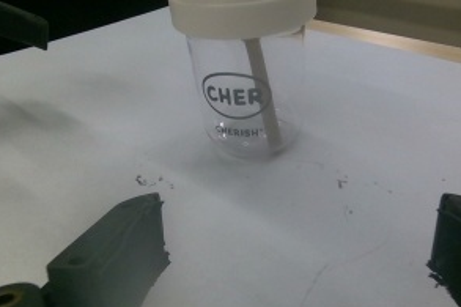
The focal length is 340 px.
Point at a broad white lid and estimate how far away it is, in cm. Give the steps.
Location: (205, 19)
Edges: (173, 19), (309, 19)
Span in pixels = 309 − 173 = 136 px
Actual span ≈ 7.2 cm
Depth = focal length × actual span / span in pixels = 340 × 7.2 / 136 = 18.0 cm
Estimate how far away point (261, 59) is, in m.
0.186
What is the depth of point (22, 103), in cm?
32.7
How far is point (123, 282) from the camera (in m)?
0.073
